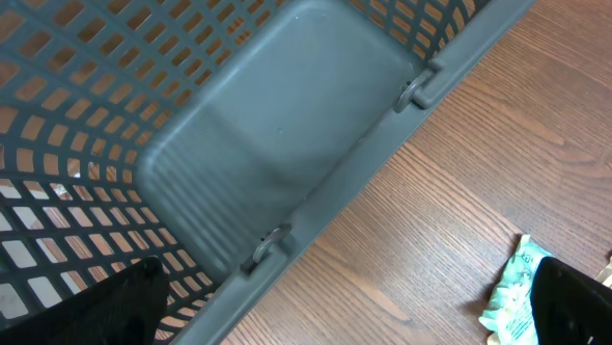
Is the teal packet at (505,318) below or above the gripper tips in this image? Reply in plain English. In the image, the teal packet at (505,318) is below the gripper tips.
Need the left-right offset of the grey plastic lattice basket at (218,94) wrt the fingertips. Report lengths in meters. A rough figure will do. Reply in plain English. To be in line with the grey plastic lattice basket at (218,94), the fingertips should slide 0.15m left.
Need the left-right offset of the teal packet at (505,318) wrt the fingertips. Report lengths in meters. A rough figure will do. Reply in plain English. To be in line with the teal packet at (505,318), the fingertips should slide 0.18m right.
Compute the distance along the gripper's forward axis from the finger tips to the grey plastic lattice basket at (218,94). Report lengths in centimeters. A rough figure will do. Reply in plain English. Moving straight along its axis, the tool tip reaches the level of the grey plastic lattice basket at (218,94) after 37cm.
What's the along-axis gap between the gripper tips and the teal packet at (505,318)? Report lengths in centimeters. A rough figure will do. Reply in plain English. Counting only the direction the gripper points, the teal packet at (505,318) is ahead of the jaw tips by 17cm.
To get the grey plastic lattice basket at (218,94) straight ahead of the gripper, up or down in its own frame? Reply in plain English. In the end effector's frame, pointing straight at the grey plastic lattice basket at (218,94) requires the gripper to move down.
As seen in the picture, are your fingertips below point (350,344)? No.
